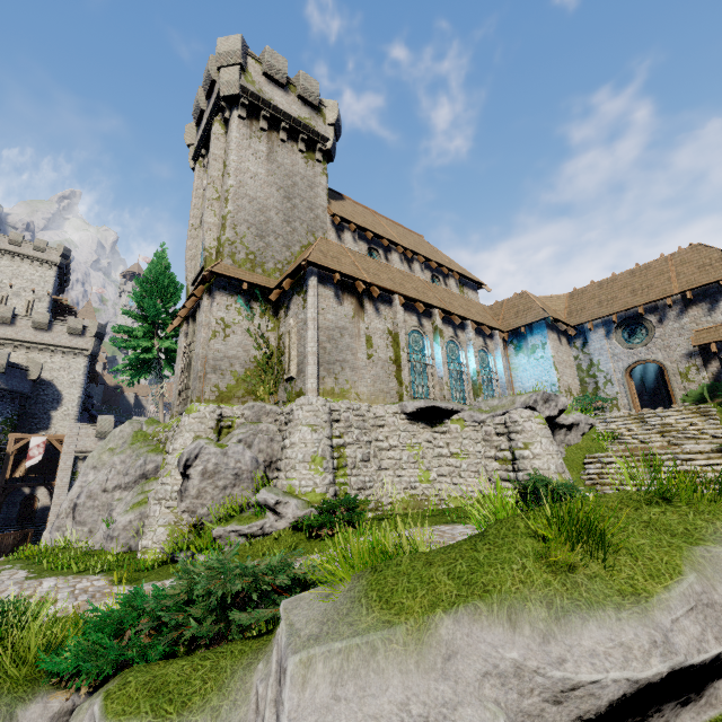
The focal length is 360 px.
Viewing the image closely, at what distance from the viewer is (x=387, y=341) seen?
17.5 metres

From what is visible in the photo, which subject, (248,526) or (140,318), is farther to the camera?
(140,318)

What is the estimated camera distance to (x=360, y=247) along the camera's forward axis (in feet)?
74.0

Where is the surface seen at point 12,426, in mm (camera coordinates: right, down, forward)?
(-34013, 6450, 35281)

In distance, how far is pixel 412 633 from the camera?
324 cm

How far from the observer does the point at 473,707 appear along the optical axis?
2.86 metres

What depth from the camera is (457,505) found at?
13.7 meters

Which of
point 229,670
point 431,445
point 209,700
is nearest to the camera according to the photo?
point 209,700

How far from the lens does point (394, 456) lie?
573 inches

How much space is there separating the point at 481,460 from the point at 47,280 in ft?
210

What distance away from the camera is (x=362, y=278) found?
17.0m

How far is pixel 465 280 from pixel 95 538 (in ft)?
90.7

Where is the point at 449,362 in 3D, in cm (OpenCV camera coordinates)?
(487, 9, 1986)

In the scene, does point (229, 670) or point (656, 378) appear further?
point (656, 378)

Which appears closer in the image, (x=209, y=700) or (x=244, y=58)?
(x=209, y=700)

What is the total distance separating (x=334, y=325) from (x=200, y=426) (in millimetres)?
6655

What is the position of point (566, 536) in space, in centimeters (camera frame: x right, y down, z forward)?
(215, 183, 377)

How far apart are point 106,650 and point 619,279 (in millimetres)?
28619

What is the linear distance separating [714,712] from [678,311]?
22.0m

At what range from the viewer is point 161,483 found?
39.9 feet

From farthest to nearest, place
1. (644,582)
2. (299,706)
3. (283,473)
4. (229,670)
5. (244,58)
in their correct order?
(244,58), (283,473), (229,670), (644,582), (299,706)

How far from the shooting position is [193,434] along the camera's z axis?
1303 cm

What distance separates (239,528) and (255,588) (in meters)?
5.65
